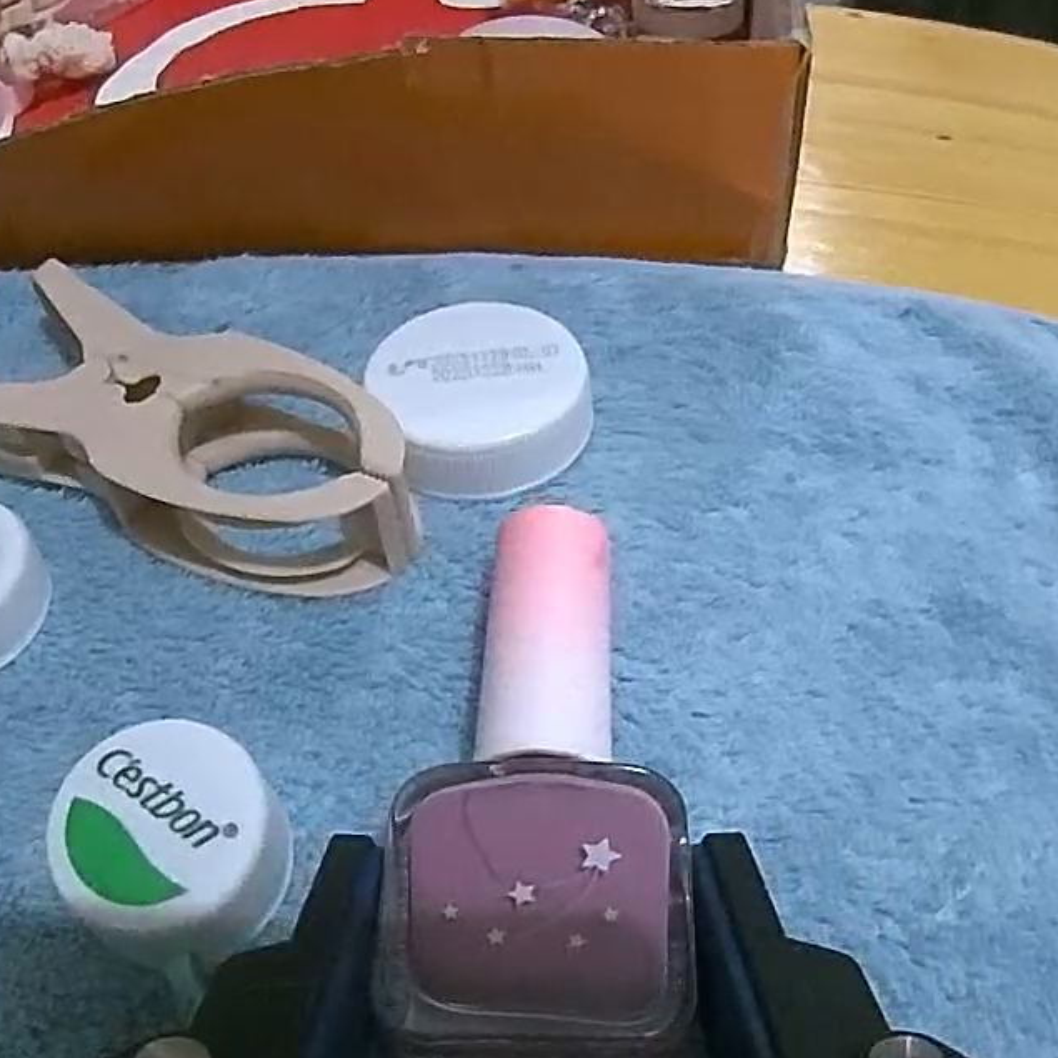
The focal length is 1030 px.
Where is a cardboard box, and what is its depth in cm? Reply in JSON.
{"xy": [533, 145], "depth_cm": 18.4}
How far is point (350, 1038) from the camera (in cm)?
9.3
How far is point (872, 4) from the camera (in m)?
0.970
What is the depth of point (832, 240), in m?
0.220
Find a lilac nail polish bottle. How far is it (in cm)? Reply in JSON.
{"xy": [533, 905], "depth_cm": 10.5}
